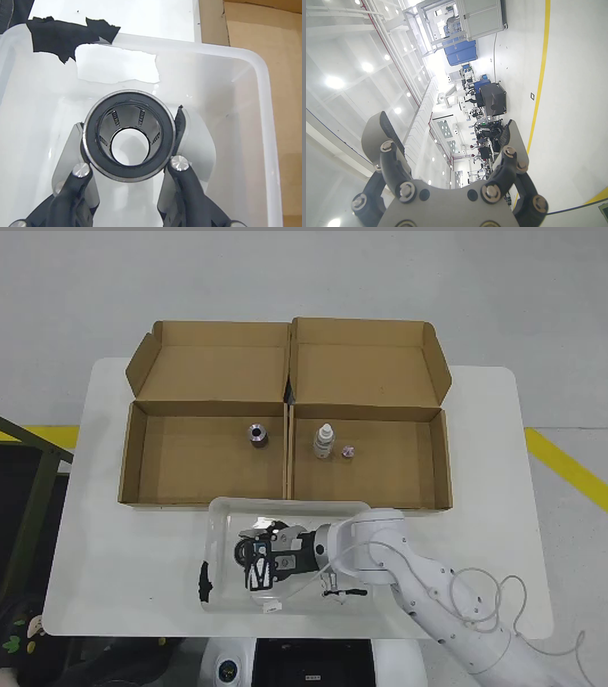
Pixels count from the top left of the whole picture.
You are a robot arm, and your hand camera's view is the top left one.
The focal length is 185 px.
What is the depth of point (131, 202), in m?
0.20
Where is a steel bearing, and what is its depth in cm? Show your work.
Position in the image: (127, 171)
Endpoints: (104, 175), (154, 97)
Span in pixels = sqrt((154 - 104)**2 + (175 - 97)**2) = 93 px
Physical span ~ 5.2 cm
Distance = focal length * physical span / span in pixels = 185 * 5.2 / 93 = 10.3 cm
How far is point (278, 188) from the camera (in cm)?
11.0
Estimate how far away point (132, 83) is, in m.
0.19
